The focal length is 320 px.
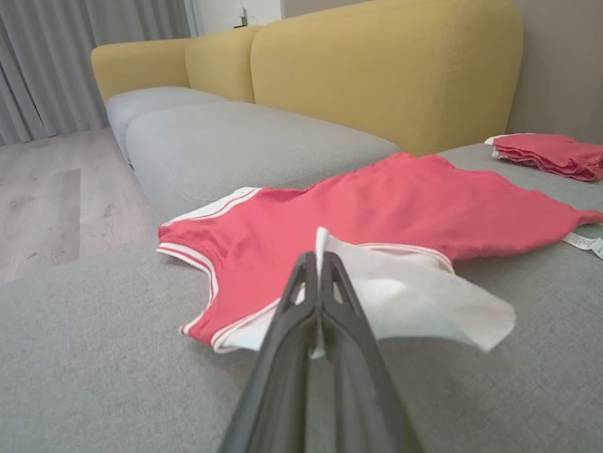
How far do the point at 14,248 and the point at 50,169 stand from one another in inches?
41.83

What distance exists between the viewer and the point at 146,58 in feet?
7.65

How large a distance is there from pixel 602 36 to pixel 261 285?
0.94 metres

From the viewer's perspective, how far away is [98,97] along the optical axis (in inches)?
117.32

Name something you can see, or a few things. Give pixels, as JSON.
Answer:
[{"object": "white fabric", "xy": [418, 297]}]

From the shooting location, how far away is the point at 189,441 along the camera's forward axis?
0.17 m

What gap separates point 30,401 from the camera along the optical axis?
0.20m

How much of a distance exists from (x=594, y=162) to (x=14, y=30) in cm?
366.9

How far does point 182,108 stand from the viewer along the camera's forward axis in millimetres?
1331

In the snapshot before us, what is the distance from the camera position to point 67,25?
268.9 centimetres

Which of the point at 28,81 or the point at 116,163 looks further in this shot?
the point at 28,81

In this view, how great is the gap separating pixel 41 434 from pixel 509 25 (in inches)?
40.01

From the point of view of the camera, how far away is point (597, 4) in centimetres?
65.3

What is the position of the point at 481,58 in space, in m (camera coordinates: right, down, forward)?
(0.406, -0.380, 0.710)

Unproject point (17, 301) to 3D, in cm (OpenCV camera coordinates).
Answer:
(-27.1, 7.1, 30.8)

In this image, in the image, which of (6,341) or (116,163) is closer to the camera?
(6,341)

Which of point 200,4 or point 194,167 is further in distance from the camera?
point 200,4

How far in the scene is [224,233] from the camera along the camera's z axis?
0.33m
